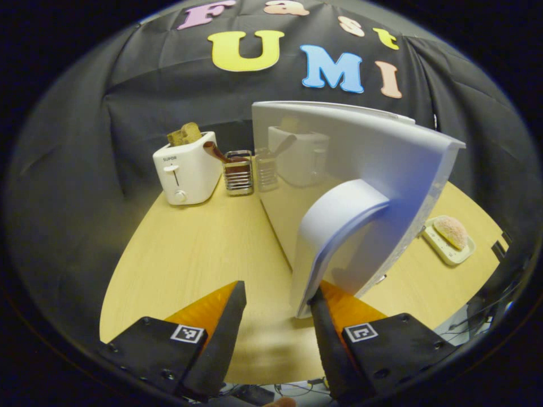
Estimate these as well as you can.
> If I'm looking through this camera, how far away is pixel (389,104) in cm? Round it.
77 centimeters
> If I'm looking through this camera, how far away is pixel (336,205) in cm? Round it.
8 centimeters
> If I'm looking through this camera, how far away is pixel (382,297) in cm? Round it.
21 centimeters
